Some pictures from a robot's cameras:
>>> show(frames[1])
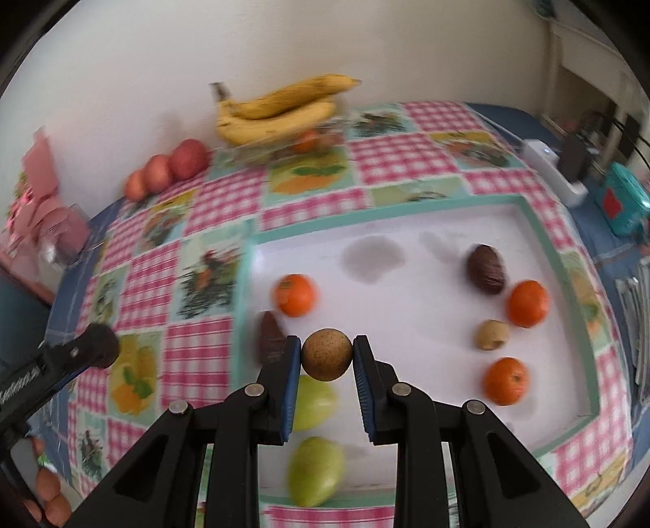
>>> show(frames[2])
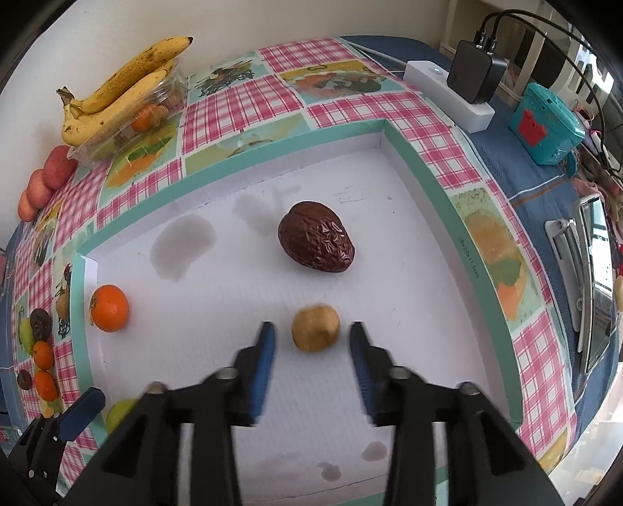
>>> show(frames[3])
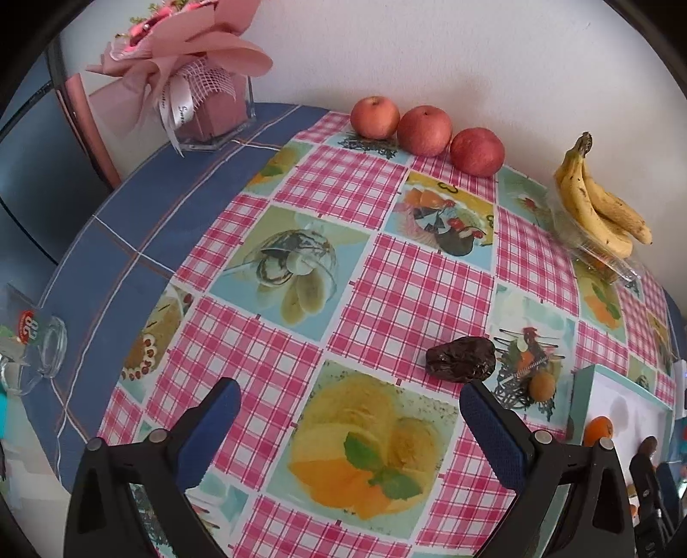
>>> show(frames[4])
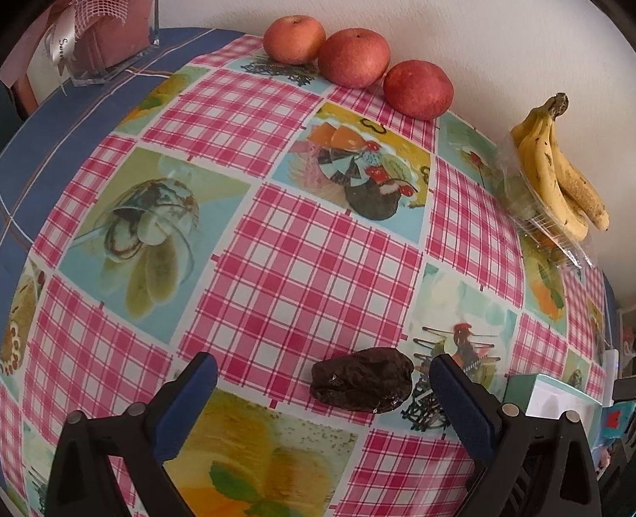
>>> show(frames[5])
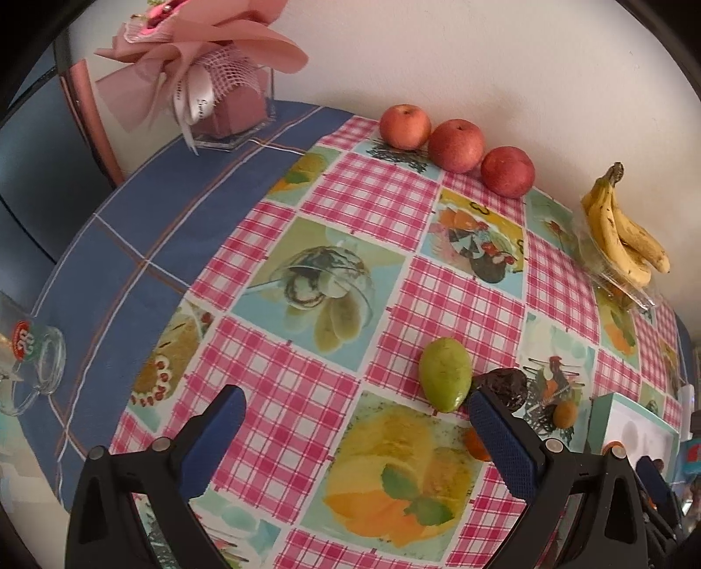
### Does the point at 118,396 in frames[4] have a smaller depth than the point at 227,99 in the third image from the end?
Yes.

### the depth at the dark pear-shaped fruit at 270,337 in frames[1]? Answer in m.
0.183m.

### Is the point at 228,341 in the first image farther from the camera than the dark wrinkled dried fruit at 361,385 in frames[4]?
Yes.

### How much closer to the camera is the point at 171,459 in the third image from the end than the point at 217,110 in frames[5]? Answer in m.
0.198m.

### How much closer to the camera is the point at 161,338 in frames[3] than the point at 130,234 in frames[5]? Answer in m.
0.039m.

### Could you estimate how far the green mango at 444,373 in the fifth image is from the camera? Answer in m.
0.168m.

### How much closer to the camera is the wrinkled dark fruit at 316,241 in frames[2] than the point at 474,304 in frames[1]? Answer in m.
0.058m.

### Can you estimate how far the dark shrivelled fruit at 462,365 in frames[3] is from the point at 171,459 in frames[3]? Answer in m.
0.180m.

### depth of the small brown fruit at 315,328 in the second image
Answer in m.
0.119m.

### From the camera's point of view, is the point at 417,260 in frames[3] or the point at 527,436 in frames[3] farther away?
The point at 417,260 in frames[3].

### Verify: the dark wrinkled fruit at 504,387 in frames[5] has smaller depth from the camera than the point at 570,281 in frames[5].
Yes.

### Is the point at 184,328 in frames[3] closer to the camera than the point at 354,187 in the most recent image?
Yes.

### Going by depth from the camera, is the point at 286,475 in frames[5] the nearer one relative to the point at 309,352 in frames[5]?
Yes.

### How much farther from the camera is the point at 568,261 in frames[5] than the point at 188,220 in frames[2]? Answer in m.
0.108m.

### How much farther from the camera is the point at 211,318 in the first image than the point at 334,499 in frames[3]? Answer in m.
0.085m.

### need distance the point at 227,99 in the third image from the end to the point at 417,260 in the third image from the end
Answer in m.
0.364m.

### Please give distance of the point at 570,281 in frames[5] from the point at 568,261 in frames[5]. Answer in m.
0.044m.

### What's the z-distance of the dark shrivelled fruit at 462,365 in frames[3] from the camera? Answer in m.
0.174m.

